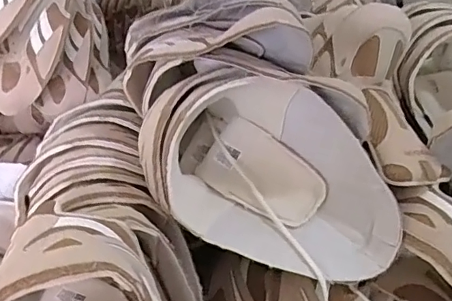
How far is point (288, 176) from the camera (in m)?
0.44
